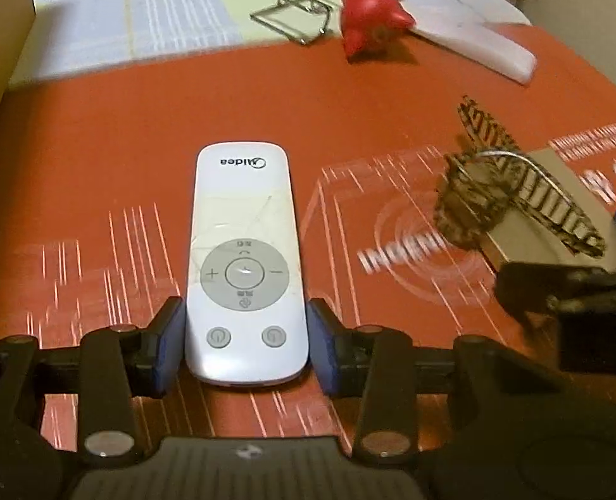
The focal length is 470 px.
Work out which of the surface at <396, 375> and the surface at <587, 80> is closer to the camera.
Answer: The surface at <396, 375>.
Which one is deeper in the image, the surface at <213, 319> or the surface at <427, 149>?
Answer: The surface at <427, 149>.
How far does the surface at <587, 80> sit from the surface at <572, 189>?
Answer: 17.6 cm.
